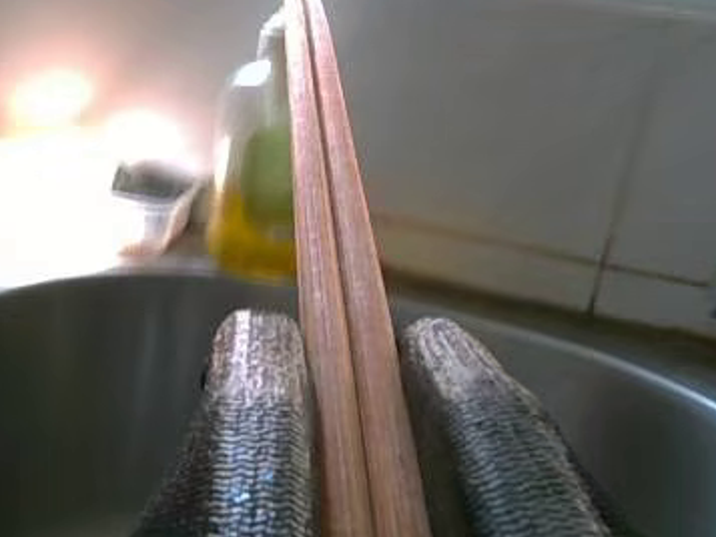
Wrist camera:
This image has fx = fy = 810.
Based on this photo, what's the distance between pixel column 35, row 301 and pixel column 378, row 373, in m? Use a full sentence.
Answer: The 3D distance between pixel column 35, row 301 and pixel column 378, row 373 comes to 0.40 m.
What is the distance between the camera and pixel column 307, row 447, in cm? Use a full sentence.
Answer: From where the picture was taken, pixel column 307, row 447 is about 7 cm away.
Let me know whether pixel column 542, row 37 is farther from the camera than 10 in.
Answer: Yes
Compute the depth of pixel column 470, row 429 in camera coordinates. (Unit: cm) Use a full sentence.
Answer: Measured from the camera, pixel column 470, row 429 is 7 cm away.
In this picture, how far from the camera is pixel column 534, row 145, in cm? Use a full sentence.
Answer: The z-distance from the camera to pixel column 534, row 145 is 52 cm.
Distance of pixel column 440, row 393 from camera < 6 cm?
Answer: No
